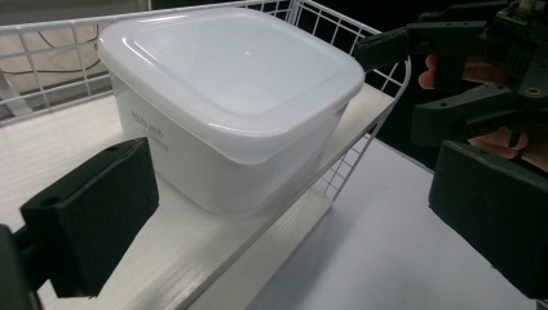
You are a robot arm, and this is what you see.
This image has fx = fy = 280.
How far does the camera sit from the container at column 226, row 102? ~11.6 centimetres.
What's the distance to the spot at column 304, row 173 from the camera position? ~18.6 centimetres.
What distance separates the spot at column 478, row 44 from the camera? ~17.8 centimetres.
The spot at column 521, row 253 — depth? ~6.4 centimetres.
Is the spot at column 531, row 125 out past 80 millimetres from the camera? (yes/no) Yes.
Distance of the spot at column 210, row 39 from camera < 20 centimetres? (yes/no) Yes.
